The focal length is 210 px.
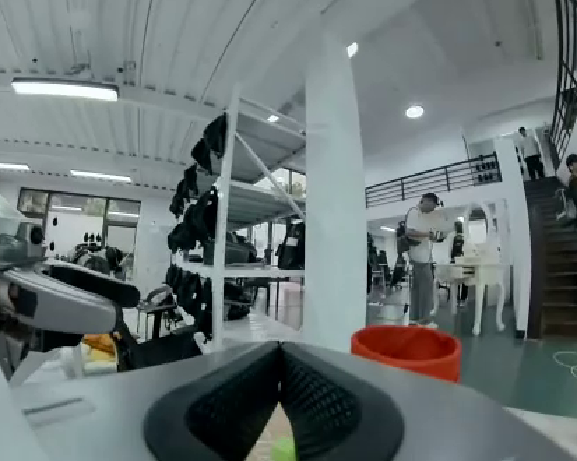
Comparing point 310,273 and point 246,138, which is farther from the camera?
point 246,138

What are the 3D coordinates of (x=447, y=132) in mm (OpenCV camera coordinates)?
(4651, -2908, 5029)

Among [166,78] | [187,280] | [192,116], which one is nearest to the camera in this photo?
[187,280]

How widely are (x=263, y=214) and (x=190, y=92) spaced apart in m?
1.733

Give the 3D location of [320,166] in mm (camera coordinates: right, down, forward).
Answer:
(169, -335, 1080)

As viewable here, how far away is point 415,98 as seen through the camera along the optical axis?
195.44 inches

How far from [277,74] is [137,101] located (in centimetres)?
151.4

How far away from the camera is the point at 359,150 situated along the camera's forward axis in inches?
44.66

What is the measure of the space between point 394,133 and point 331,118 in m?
6.352

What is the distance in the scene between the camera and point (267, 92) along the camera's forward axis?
195.3 cm

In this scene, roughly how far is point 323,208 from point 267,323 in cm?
93.9

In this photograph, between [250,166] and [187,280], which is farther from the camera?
[250,166]

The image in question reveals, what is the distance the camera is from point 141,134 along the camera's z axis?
270.3 centimetres

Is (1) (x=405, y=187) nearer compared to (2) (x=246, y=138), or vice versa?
(2) (x=246, y=138)

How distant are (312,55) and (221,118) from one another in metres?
0.873

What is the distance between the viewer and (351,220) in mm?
1032

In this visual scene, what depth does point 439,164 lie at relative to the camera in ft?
17.300

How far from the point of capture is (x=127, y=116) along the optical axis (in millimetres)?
2255

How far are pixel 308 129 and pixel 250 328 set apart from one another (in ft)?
4.288

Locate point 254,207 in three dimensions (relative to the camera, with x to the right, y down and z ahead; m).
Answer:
(-0.233, -0.162, 1.452)

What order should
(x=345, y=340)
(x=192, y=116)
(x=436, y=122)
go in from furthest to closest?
(x=436, y=122) → (x=192, y=116) → (x=345, y=340)

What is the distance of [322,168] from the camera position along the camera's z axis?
1070mm

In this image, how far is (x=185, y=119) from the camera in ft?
8.294
